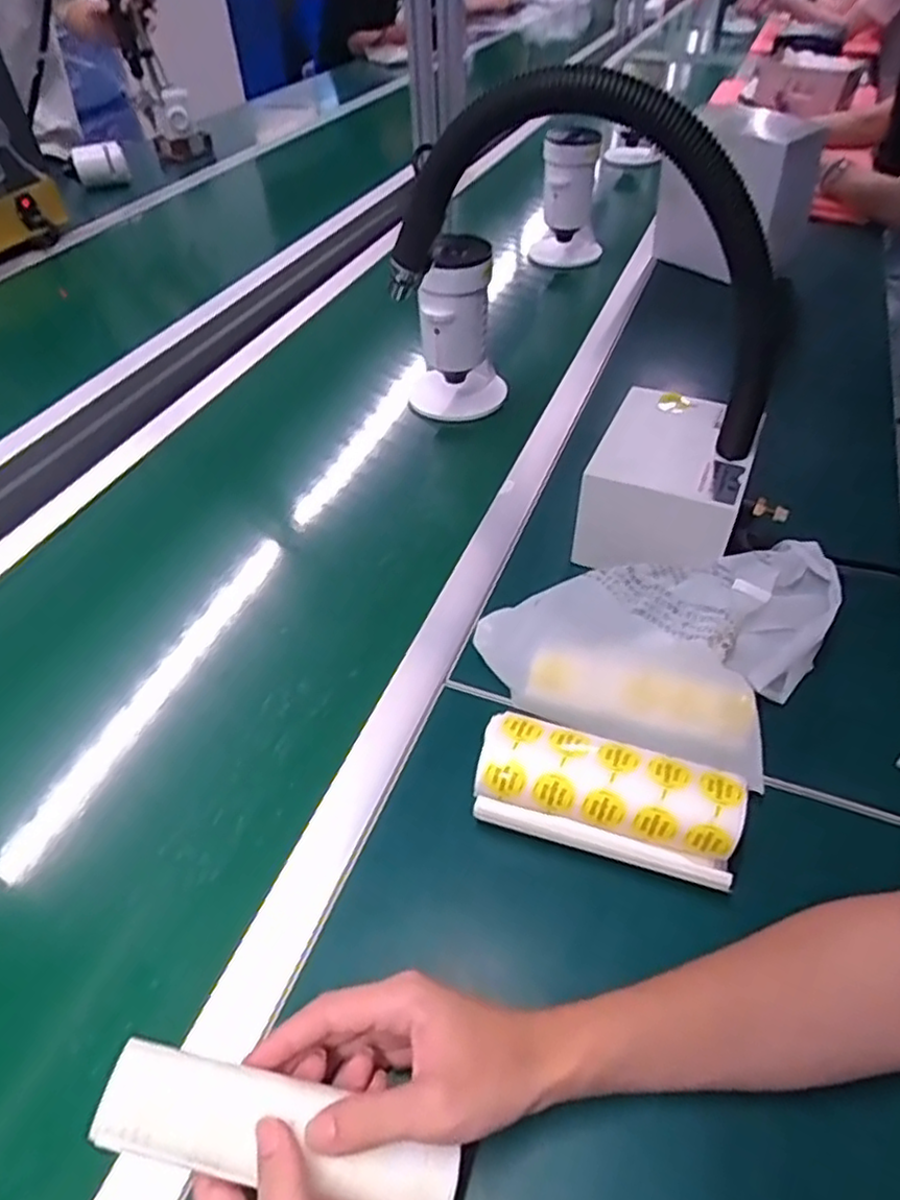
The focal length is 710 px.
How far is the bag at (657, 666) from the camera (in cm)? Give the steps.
Edge pixels: (473, 638), (825, 638)
Actual span ≈ 28.7 cm
Span in pixels = 825 − 473 = 352 px
Distance from the camera = focal length × actual span / span in pixels = 710 × 28.7 / 352 = 57.9 cm
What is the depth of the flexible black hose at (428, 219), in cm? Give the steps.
Edge pixels: (419, 173), (776, 350)
Actual span ≈ 31.8 cm
Span in pixels = √((776 − 419)² + (350 − 173)²) = 398 px
Distance from the camera = focal length × actual span / span in pixels = 710 × 31.8 / 398 = 56.7 cm
